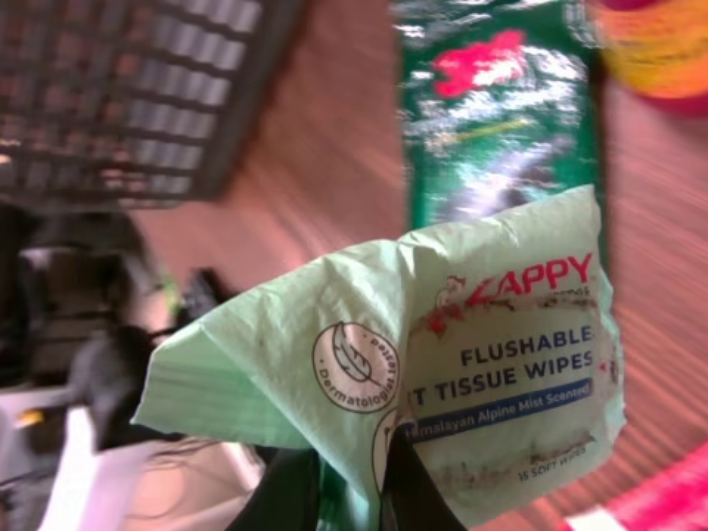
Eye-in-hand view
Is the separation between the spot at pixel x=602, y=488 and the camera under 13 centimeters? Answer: no
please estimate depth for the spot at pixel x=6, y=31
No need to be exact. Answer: 32 centimeters
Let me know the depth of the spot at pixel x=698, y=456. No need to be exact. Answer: 23 centimeters
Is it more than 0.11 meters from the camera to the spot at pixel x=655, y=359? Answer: yes
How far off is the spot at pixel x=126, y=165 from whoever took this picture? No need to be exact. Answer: 44 centimeters
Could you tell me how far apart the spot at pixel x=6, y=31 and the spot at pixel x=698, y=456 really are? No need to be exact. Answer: 48 centimeters
